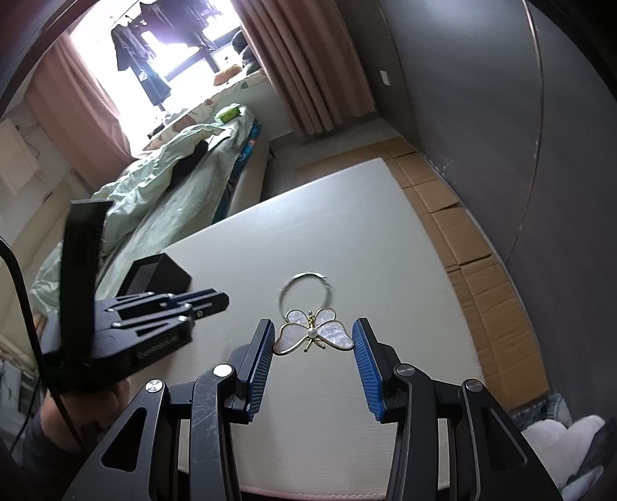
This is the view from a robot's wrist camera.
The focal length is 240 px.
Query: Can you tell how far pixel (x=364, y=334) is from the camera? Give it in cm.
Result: 9.8 centimeters.
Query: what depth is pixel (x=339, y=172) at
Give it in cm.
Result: 30.5 centimeters.
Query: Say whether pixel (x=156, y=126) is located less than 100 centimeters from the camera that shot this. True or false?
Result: False.
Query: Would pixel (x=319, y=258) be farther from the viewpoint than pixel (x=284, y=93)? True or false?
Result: False.
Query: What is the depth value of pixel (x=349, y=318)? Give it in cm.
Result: 17.9 centimeters.
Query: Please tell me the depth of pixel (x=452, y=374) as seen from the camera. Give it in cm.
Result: 11.9 centimeters.
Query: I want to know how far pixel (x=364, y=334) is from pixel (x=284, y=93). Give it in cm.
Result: 156.8 centimeters.
